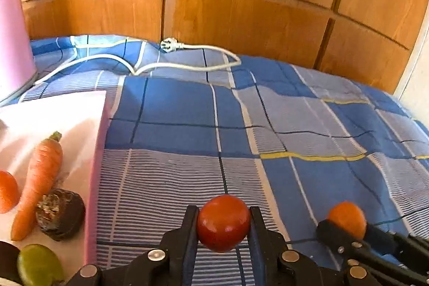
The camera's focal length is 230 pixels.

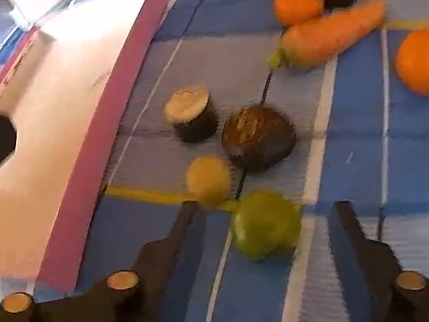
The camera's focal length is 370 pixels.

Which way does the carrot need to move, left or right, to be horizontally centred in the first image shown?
Right.

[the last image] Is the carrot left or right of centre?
Right.

